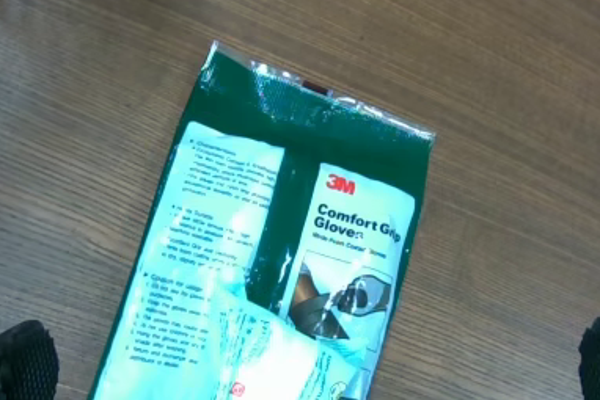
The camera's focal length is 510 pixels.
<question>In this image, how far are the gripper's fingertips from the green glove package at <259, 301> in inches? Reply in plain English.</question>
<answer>I estimate 6.0 in.</answer>
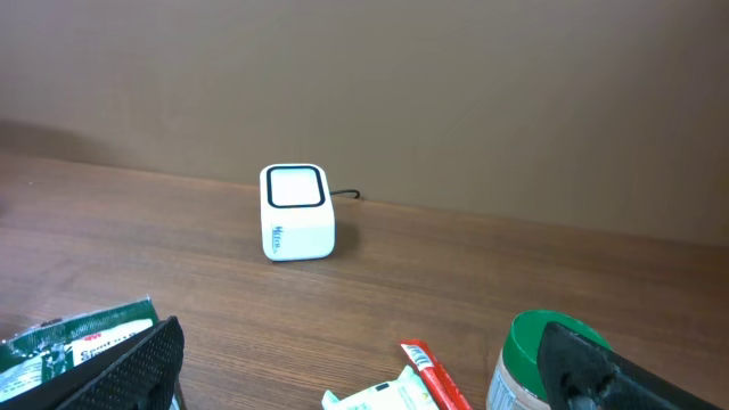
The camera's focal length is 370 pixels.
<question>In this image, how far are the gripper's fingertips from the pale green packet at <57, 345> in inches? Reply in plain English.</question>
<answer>I estimate 13.0 in.</answer>
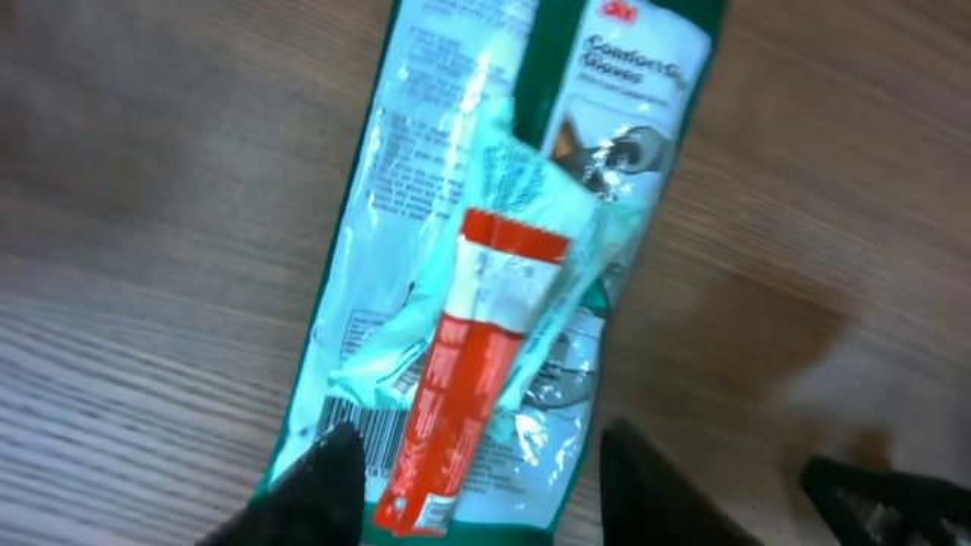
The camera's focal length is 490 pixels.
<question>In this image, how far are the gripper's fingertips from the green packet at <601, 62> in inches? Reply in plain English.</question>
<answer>I estimate 6.7 in.</answer>
